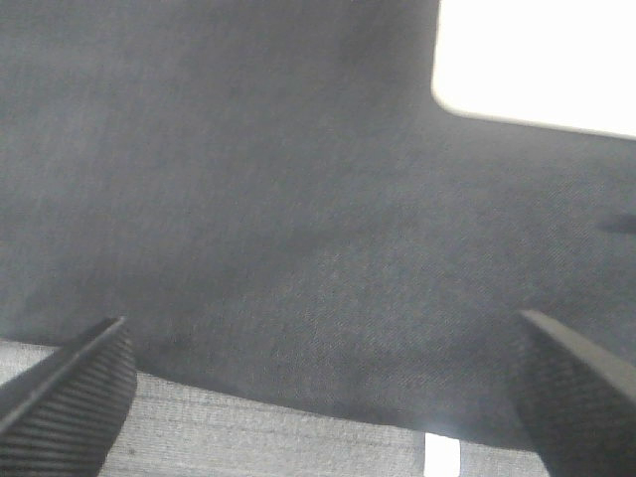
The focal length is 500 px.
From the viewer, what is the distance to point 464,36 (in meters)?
0.422

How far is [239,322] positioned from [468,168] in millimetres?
209

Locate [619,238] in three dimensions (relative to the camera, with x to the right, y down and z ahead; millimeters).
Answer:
(217, 12, 361)

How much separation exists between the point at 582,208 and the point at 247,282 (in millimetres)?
252

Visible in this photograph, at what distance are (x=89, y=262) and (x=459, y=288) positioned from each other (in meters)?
0.260

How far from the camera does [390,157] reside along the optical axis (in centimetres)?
39.4

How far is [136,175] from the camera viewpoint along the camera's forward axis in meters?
0.389

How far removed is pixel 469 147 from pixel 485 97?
0.156 feet

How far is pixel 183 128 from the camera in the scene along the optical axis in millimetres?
410

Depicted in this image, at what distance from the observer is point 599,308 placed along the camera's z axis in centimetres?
33.7

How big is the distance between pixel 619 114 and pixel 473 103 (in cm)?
11.3

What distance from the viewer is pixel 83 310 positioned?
33.8 cm

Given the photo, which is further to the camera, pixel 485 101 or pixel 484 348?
pixel 485 101

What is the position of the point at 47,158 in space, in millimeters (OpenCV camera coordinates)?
(-214, -50, 397)

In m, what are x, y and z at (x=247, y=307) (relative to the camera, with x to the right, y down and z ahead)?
(-0.048, 0.059, 0.339)

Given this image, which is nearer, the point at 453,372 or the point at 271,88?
the point at 453,372

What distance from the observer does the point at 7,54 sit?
0.447m

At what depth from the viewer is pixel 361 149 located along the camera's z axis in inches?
15.69

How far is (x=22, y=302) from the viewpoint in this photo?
0.341m

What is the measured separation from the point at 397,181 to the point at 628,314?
17.9 cm
